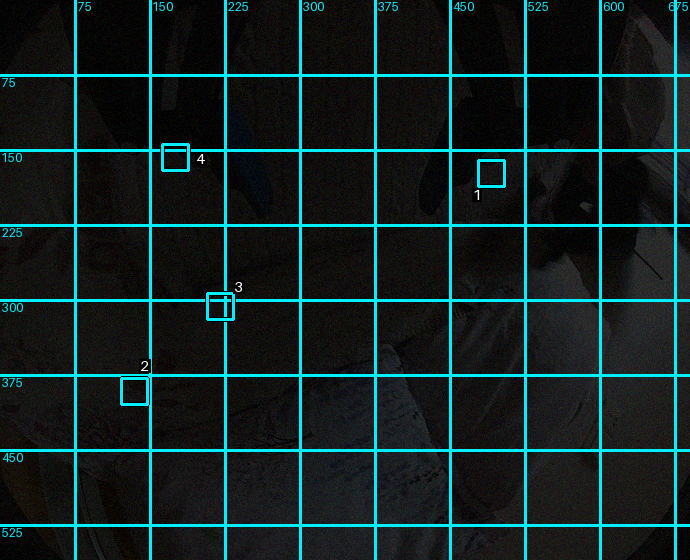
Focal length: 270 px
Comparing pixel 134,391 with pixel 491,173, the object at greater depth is pixel 491,173.
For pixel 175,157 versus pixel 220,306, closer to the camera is pixel 175,157.
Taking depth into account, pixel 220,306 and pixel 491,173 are 297 millimetres apart.
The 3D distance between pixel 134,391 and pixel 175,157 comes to 204 millimetres.
